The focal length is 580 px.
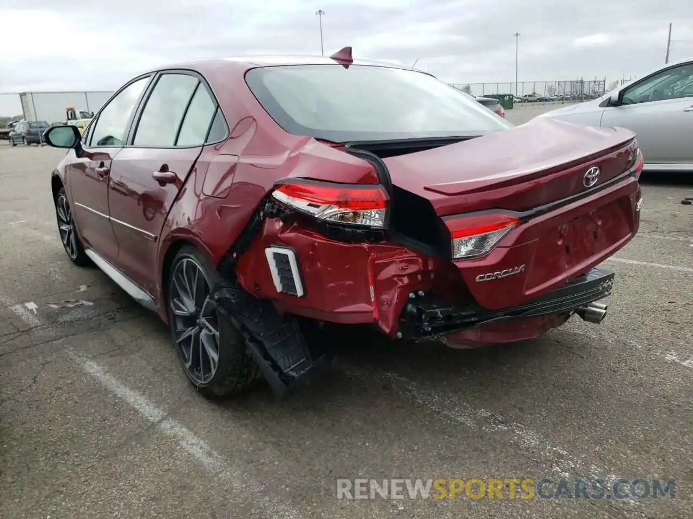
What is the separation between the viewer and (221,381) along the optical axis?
2730mm

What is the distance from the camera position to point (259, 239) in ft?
7.78

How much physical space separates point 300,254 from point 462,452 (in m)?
1.08

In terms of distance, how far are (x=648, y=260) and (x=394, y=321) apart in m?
3.53

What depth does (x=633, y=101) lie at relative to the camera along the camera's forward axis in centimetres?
771

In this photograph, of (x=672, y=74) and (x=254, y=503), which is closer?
(x=254, y=503)

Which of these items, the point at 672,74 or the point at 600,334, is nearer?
the point at 600,334

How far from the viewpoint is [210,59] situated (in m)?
3.15

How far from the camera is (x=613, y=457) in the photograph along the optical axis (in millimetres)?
2355

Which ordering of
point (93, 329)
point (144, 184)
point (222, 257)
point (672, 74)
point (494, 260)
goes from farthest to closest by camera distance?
1. point (672, 74)
2. point (93, 329)
3. point (144, 184)
4. point (222, 257)
5. point (494, 260)

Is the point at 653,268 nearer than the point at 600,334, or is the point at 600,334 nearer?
the point at 600,334

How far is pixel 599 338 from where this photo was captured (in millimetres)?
3438

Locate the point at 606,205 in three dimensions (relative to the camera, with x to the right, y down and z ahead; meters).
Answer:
(1.15, -0.24, 2.56)

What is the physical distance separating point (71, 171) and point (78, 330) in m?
1.43

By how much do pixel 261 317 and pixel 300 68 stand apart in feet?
4.46

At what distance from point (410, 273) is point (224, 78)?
4.70ft

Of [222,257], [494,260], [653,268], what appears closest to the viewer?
[494,260]

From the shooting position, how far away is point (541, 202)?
88.1 inches

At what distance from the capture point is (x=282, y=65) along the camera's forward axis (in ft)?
9.99

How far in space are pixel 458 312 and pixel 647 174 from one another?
25.6 ft

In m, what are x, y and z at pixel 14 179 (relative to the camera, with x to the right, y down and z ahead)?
(-7.69, -1.85, 13.44)

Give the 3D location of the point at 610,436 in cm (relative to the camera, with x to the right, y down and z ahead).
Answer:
(114, 76, 249)

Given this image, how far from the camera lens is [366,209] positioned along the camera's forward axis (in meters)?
2.13
